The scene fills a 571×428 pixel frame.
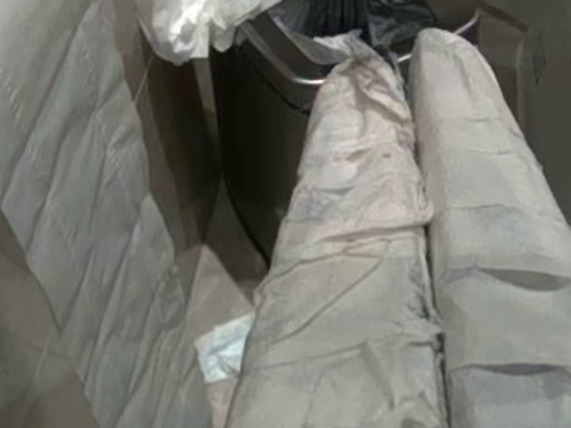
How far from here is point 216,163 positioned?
35.62 inches

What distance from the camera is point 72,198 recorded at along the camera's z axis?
0.328 meters

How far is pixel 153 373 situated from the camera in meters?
0.465

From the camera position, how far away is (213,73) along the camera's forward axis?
30.17 inches

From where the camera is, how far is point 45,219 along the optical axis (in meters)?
0.308

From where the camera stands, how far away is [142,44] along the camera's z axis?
687mm

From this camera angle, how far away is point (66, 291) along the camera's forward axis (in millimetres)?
338

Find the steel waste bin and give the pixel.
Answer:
(313, 22)

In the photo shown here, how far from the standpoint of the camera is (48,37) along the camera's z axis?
28.9 cm
